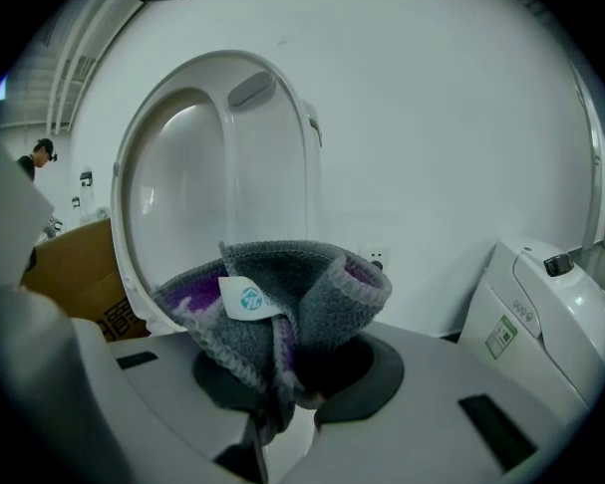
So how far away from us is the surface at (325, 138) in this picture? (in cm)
27.7 centimeters
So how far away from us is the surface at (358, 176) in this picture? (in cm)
29.4 centimeters
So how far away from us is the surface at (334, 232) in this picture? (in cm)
34.0 centimeters
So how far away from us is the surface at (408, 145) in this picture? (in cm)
25.3 centimeters
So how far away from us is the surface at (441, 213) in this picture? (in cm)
28.3 centimeters
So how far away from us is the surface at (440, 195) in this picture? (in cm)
27.0 centimeters
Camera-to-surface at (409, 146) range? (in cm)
25.3 centimeters
